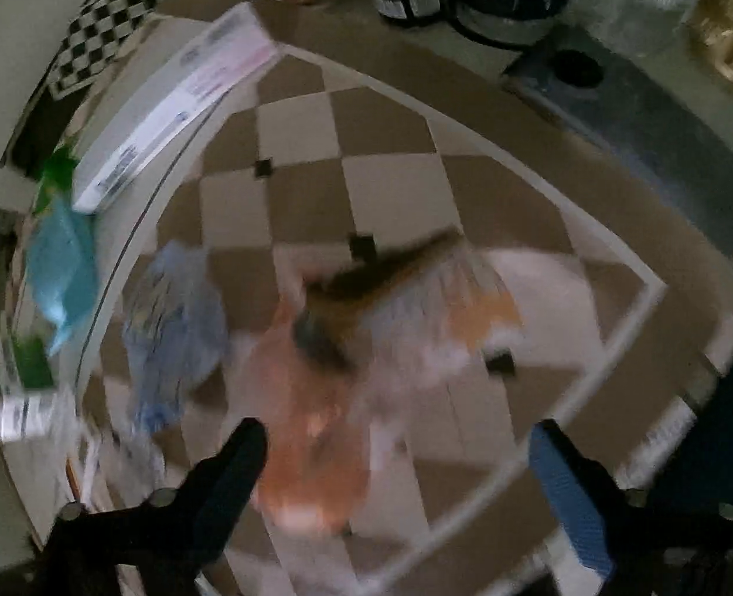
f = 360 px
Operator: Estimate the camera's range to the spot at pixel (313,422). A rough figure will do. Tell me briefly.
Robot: The spot at pixel (313,422) sits about 12 centimeters away.
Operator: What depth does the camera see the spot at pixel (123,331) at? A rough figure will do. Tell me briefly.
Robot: 20 centimeters from the camera.
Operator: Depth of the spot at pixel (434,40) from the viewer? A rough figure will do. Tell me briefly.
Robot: 18 centimeters, roughly.
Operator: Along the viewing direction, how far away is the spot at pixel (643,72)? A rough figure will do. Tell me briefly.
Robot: It's about 13 centimeters away.
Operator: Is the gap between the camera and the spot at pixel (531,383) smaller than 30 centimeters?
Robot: yes
